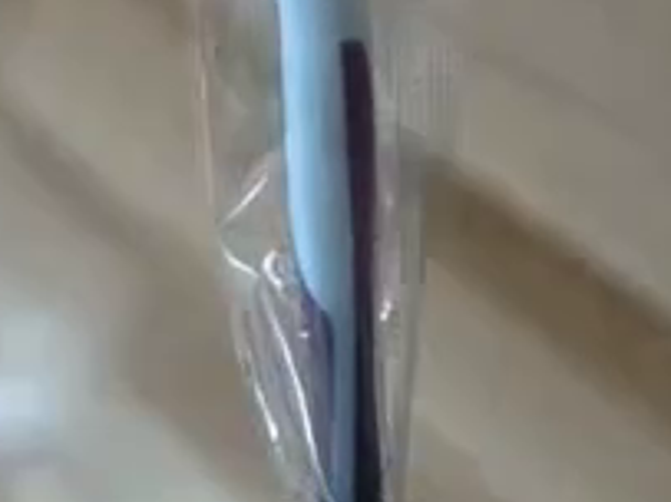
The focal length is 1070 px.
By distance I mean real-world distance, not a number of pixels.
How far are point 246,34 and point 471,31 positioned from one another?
4.5 centimetres

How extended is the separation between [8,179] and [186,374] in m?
0.06

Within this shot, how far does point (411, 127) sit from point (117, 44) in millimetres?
68

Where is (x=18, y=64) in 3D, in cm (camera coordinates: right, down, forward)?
(-6.7, -3.9, 22.9)

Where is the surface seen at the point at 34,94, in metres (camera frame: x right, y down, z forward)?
(-0.064, -0.033, 0.229)

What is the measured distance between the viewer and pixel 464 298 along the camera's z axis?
175mm

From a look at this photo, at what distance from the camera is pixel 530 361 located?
0.17m

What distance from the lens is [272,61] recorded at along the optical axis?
0.19m

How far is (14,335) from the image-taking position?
0.25 meters

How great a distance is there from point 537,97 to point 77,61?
0.10 m

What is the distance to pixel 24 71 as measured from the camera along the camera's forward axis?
22.9 centimetres

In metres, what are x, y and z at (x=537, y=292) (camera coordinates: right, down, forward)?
(0.031, 0.007, 0.167)

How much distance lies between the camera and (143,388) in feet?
0.75

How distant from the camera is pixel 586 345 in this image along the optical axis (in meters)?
0.16

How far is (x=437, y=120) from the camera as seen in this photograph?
6.77 inches

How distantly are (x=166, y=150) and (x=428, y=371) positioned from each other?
68 millimetres

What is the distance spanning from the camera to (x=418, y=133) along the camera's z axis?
0.17 metres
